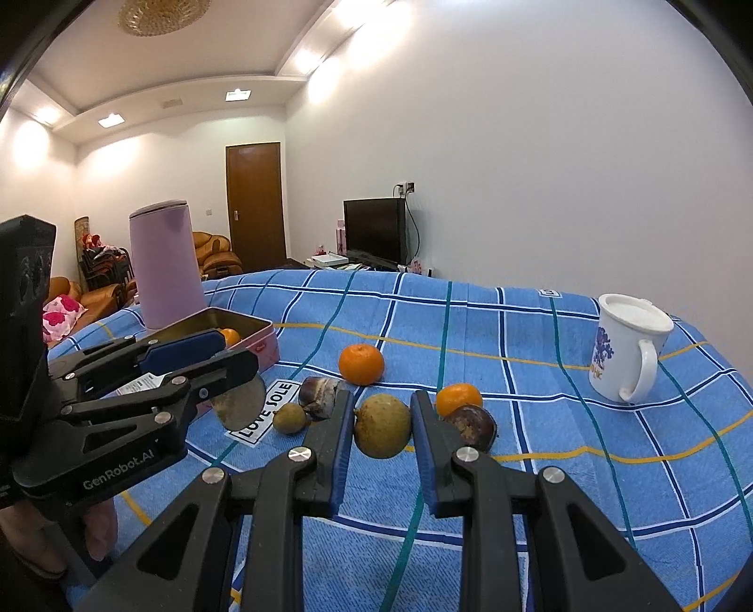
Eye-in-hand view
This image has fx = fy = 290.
Input: To carry the round dark purple fruit at (476,428) over to the smaller orange at (362,362), should the arm head toward the right side of the frame?
Output: no
Input: If a vertical line is drawn on the image halfway between the round dark purple fruit at (476,428) and the smaller orange at (362,362), is the round dark purple fruit at (476,428) to its right or left?
Output: right
Input: Which statement about distance from the camera is false: the small yellow-green round fruit at (382,417) is nearer or the round dark purple fruit at (476,428) is nearer?
Output: the round dark purple fruit is nearer
